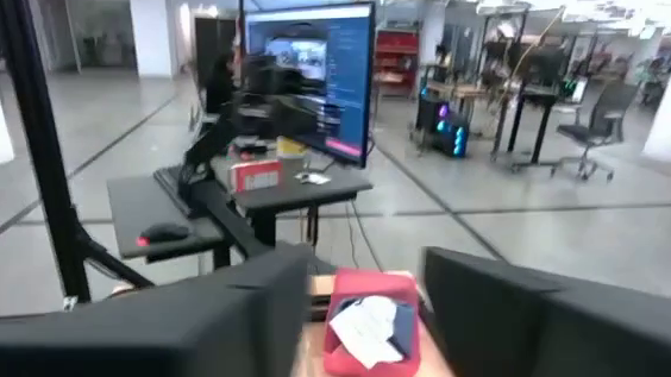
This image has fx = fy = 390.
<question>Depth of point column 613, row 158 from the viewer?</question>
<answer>Its depth is about 220.9 in.</answer>
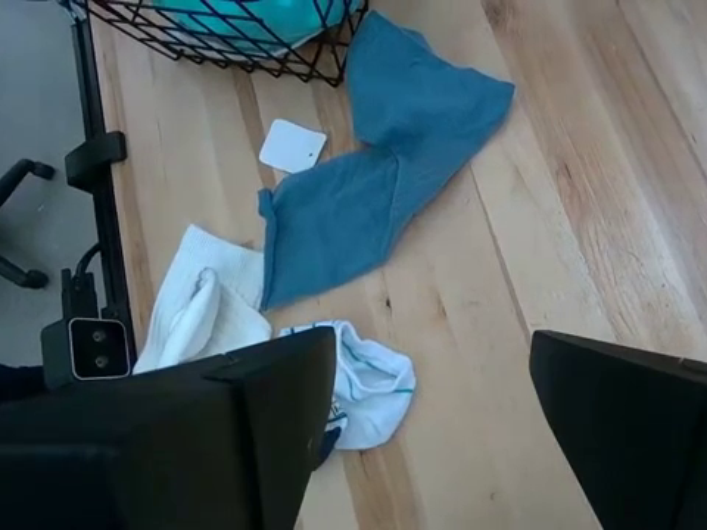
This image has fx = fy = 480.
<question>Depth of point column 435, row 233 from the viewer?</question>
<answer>Its depth is about 12.0 in.</answer>
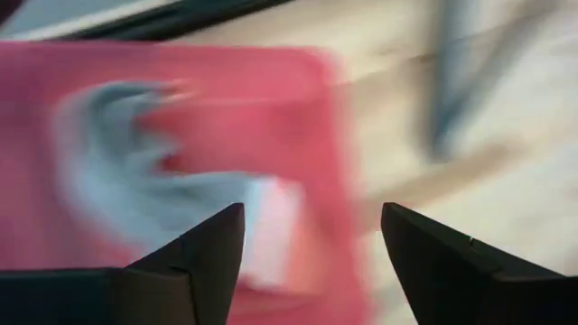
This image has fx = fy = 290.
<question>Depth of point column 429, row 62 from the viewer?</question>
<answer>Its depth is about 11.0 in.</answer>
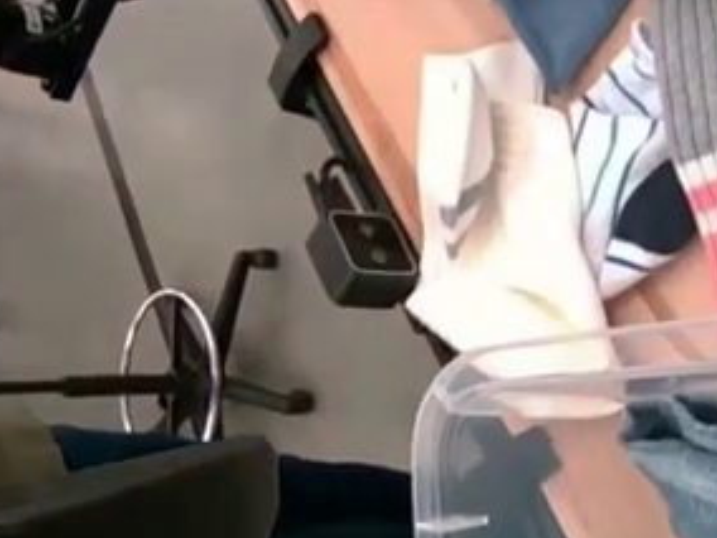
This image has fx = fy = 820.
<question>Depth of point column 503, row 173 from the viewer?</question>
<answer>Its depth is about 15.4 in.</answer>
